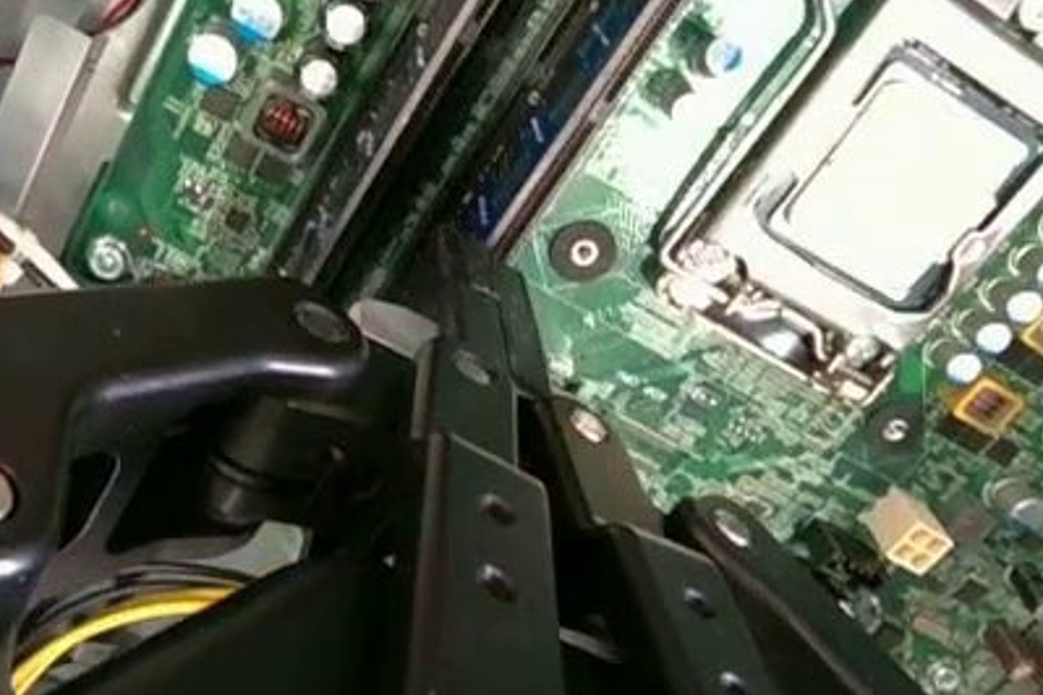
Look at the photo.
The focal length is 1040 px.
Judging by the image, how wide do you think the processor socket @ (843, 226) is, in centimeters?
Approximately 6.6 centimeters.
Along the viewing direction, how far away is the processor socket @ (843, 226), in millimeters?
Depth: 178 millimeters.
